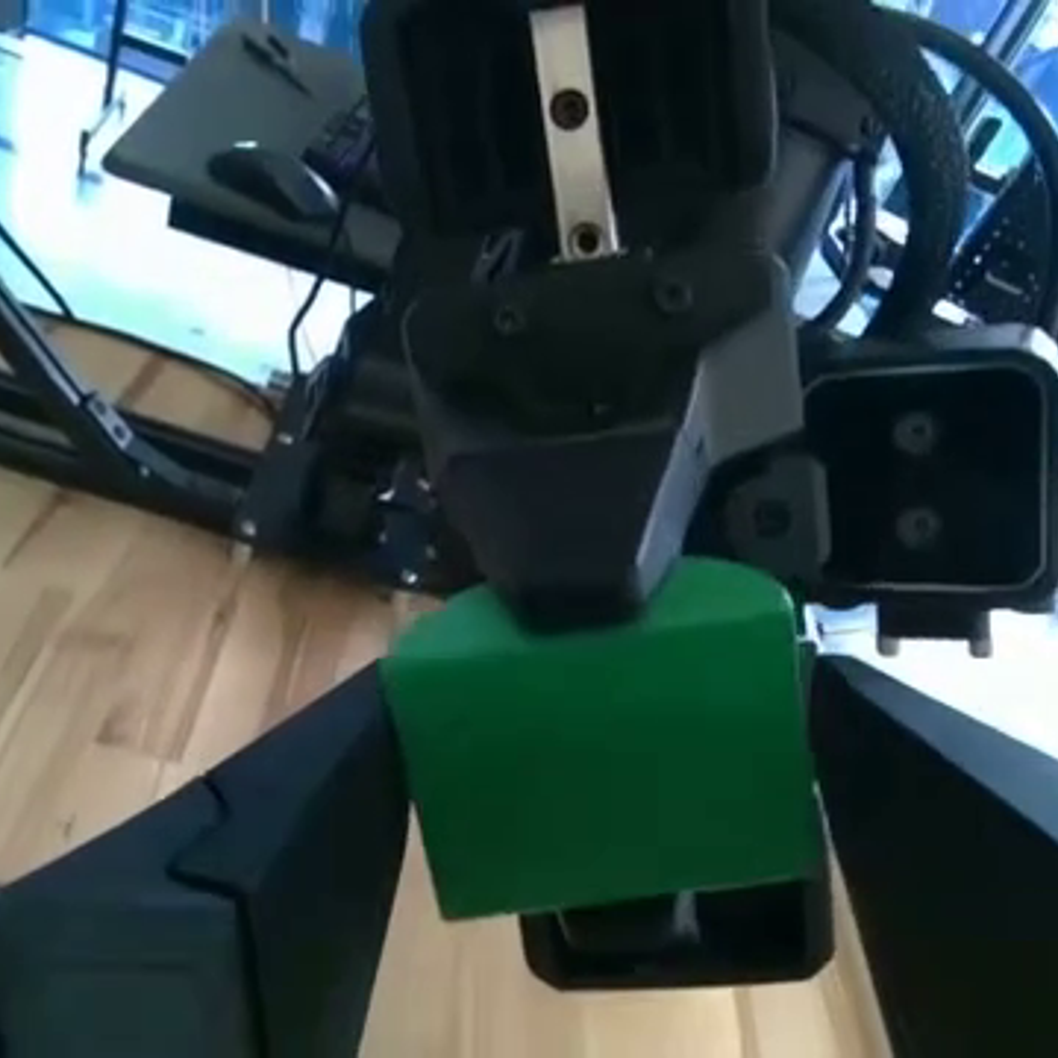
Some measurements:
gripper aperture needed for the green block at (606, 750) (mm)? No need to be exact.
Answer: 38
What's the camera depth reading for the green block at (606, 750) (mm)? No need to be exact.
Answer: 91
